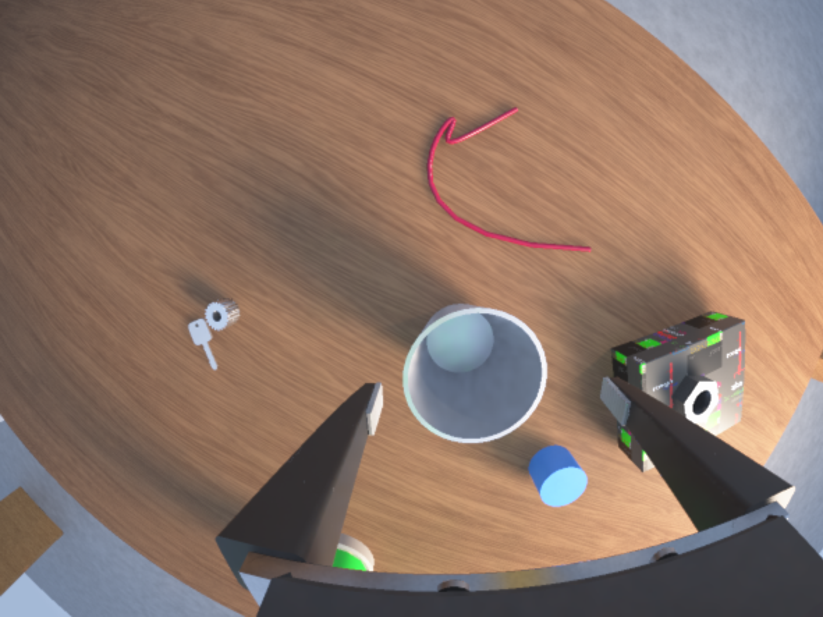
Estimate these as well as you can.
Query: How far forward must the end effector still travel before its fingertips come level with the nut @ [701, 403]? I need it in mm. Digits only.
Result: 132
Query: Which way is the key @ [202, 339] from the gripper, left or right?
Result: left
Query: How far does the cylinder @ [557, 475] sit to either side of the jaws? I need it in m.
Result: right 0.084
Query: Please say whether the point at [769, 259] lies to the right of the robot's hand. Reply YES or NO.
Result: YES
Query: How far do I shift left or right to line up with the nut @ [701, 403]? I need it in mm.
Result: right 218
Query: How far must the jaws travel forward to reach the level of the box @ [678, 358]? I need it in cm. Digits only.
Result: 14.3
